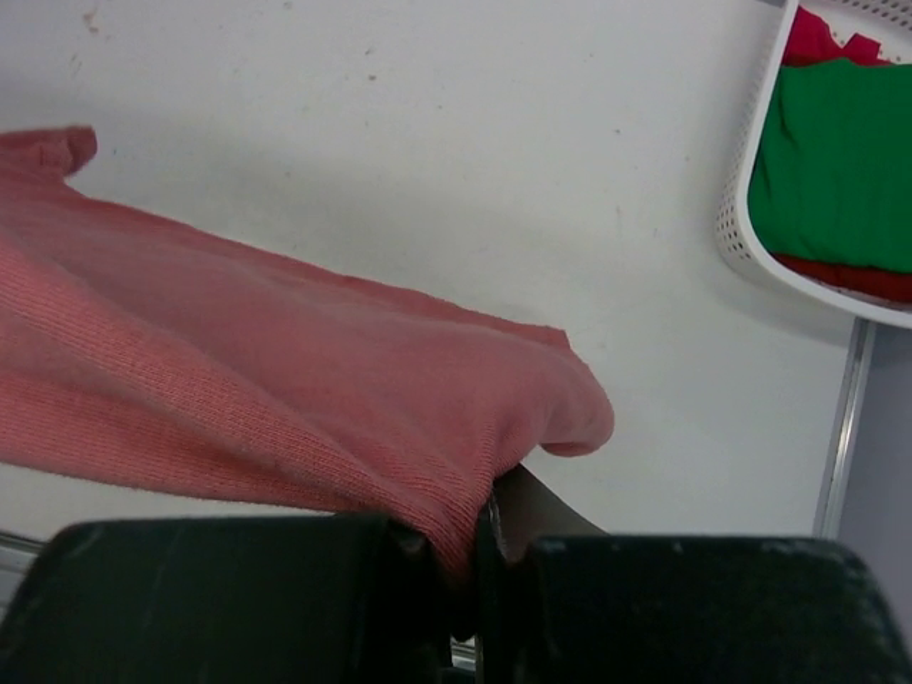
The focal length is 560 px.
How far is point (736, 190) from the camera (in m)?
0.48
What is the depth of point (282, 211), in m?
0.53
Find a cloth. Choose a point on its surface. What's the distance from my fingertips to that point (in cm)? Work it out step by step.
Where the fingertips would meet: at (462, 418), depth ~ 14.9 cm
Cloth: at (828, 198), depth ~ 50.3 cm
Ahead = object depth - fingertip depth = 50.3 - 14.9 = 35.4 cm
Right of the fingertips ~ 32.9 cm
Down from the fingertips ~ -15.6 cm
Straight-line distance = sqrt(ahead**2 + right**2 + down**2) = sqrt(35.4**2 + 32.9**2 + (-15.6)**2) = 50.8 cm
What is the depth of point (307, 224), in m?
0.53
